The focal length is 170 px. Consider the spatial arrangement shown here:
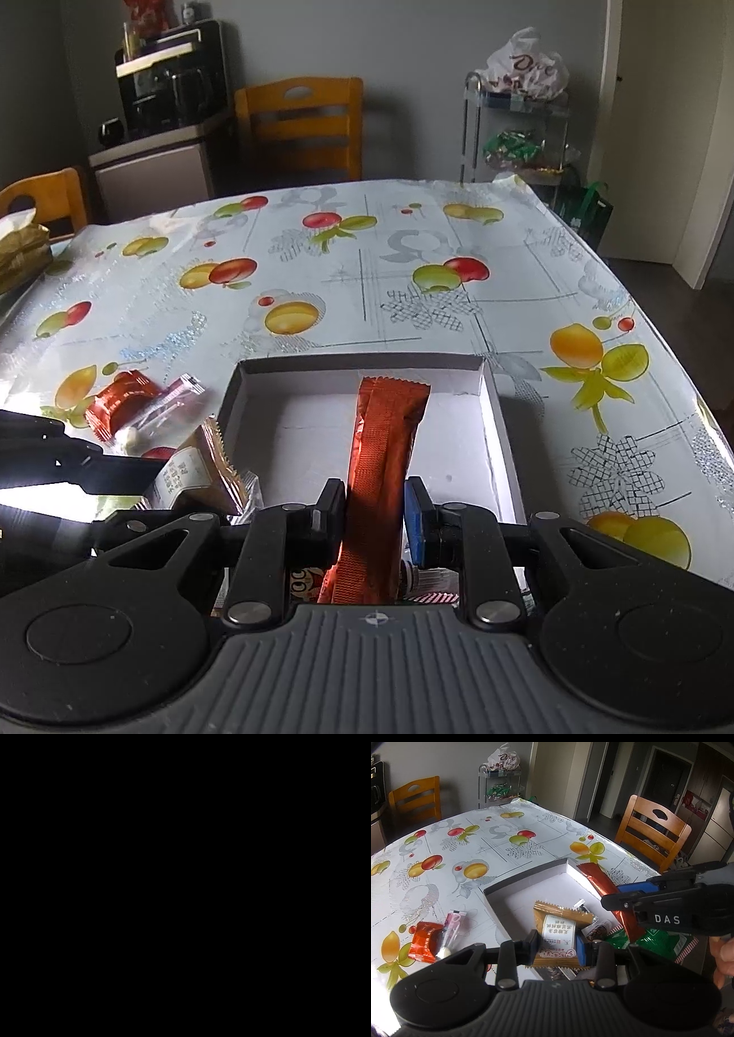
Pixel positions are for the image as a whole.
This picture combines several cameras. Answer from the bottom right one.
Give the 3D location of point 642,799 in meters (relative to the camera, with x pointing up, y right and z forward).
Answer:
(0.573, 0.533, 0.812)

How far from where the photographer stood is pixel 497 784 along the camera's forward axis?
118.3 cm

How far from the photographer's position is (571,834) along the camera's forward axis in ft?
1.65

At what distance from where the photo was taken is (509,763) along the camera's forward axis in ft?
3.26

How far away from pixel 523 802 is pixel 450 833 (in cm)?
34.3

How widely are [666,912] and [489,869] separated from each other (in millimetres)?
342

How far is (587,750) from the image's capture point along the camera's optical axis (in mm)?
1624

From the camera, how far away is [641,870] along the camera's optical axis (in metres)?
0.41

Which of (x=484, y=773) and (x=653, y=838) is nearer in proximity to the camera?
(x=653, y=838)

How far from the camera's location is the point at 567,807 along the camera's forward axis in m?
2.33

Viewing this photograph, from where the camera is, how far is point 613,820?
3070 mm

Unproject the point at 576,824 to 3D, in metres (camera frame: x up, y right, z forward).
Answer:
(0.223, 0.068, 0.511)

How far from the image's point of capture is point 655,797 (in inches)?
115.46

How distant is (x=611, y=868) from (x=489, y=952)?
0.39m

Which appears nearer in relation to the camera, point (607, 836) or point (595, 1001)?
point (595, 1001)

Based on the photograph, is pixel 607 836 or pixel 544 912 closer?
pixel 544 912

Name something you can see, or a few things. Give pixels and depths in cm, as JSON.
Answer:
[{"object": "white label", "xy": [560, 935], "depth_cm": 14.2}, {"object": "shallow white box", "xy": [529, 880], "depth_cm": 31.9}, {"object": "fruit-print tablecloth", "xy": [484, 844], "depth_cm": 41.3}, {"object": "orange-red packet", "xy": [425, 941], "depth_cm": 18.8}]

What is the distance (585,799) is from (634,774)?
1.68 metres
